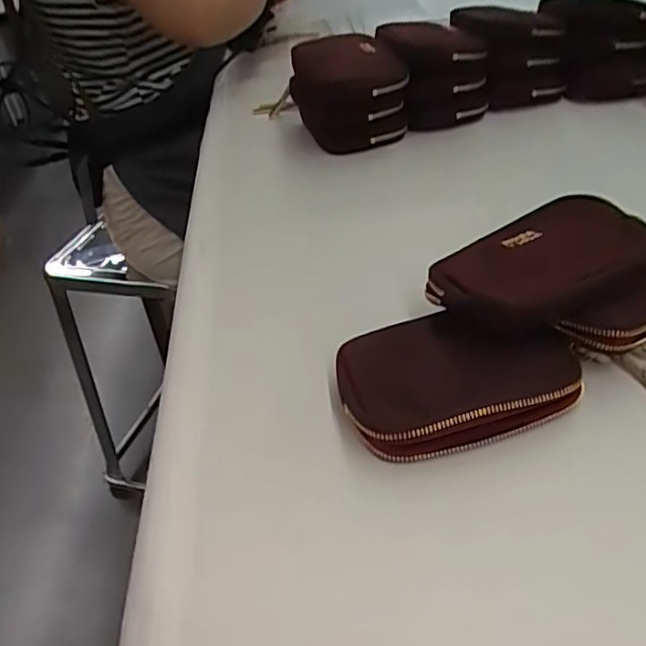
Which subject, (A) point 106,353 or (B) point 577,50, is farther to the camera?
(A) point 106,353

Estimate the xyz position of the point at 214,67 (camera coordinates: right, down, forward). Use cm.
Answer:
(-13.8, -32.6, 80.1)

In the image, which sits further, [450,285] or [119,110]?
[119,110]

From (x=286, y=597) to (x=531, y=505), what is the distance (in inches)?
4.98

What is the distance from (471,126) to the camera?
0.606 m

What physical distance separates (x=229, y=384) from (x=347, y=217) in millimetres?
217

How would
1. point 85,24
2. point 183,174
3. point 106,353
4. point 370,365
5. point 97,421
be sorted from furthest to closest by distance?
point 106,353
point 97,421
point 183,174
point 85,24
point 370,365

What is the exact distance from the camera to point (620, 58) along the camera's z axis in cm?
60.2

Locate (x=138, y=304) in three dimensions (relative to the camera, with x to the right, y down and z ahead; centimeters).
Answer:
(-52.8, -5.3, 179.6)

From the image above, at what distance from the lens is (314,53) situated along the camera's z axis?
24.02 inches

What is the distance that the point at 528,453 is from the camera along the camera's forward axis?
0.995 ft

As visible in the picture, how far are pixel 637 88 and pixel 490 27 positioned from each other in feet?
0.513

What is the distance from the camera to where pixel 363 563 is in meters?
0.309

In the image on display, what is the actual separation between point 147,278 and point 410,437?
773 mm

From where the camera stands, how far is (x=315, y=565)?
30.8 cm

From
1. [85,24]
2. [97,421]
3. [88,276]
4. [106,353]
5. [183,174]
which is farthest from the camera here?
[106,353]

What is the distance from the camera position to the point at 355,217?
0.519 m

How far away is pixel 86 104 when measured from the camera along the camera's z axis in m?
0.864

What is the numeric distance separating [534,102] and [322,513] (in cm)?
48.2

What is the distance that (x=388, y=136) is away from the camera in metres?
0.589

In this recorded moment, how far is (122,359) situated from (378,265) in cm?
164.1

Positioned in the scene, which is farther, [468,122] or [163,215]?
[163,215]

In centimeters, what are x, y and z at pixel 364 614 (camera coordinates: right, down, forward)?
(2.0, 13.9, 30.0)
